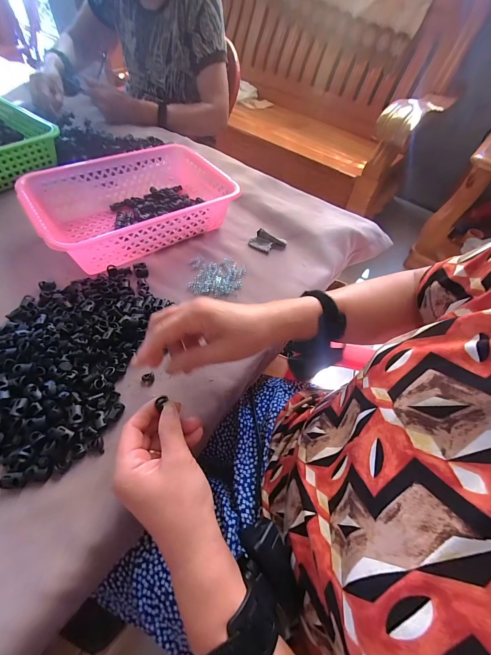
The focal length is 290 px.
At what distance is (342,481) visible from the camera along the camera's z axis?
0.749ft

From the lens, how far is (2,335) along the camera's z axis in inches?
13.96

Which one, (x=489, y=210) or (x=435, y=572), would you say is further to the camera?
(x=489, y=210)

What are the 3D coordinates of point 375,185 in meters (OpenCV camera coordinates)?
(0.486, -0.534, 1.073)

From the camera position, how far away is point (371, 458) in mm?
205

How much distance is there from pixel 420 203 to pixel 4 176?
2004 mm

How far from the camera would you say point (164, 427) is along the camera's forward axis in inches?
10.32

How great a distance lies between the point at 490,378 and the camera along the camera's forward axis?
173mm

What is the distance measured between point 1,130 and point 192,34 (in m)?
0.561

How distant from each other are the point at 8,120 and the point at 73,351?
69.3cm

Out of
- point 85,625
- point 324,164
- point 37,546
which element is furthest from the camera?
point 324,164

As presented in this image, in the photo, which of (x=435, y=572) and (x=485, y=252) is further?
(x=485, y=252)

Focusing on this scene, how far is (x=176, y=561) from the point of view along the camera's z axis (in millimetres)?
206

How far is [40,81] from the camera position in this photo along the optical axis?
2.372 feet

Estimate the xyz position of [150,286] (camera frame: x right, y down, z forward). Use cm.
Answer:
(-14.3, -6.2, 43.0)

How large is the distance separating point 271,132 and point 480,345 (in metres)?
1.568

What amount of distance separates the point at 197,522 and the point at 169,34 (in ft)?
3.778

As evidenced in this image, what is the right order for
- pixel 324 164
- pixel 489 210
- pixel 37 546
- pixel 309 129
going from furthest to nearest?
pixel 309 129, pixel 489 210, pixel 324 164, pixel 37 546

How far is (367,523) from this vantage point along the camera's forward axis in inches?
7.13

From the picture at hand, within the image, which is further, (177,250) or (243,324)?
(177,250)

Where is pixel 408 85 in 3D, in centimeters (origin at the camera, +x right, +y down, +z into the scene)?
(80.9, -120.1, 141.9)

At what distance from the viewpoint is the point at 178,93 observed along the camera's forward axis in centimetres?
88.0

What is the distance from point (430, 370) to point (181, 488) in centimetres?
20.5
